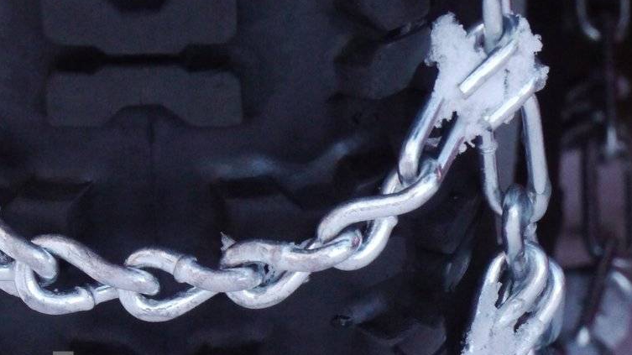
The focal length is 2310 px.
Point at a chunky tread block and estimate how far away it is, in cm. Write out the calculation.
Location: (143, 92)
Opposite edges: (47, 95), (240, 95)
Span in the image = 240 - 47 = 193 px
Physical span ≈ 4.2 cm
Depth = focal length × physical span / span in the image = 2310 × 4.2 / 193 = 50.3 cm
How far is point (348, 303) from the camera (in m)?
0.534
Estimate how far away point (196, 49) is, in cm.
50.0
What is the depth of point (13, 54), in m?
0.515
